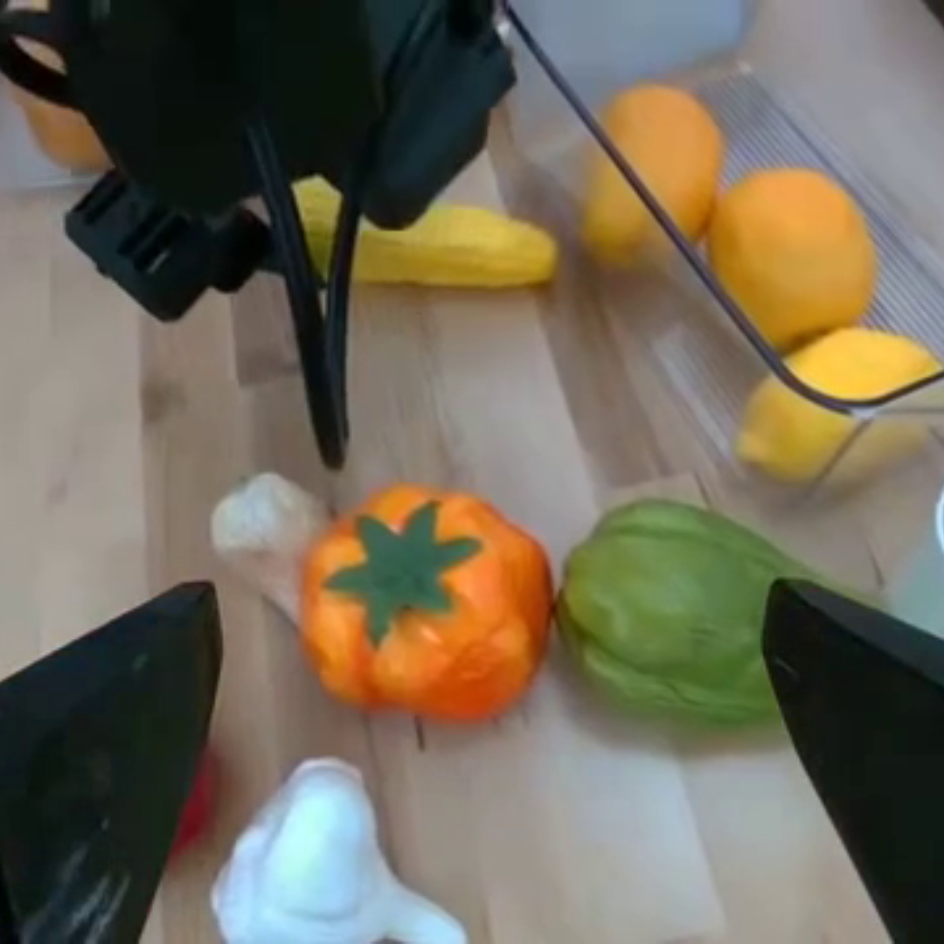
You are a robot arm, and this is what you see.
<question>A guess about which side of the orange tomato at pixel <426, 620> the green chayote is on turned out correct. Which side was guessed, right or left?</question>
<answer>Right</answer>
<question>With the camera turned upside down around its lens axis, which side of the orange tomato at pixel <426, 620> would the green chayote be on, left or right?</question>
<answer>Left</answer>
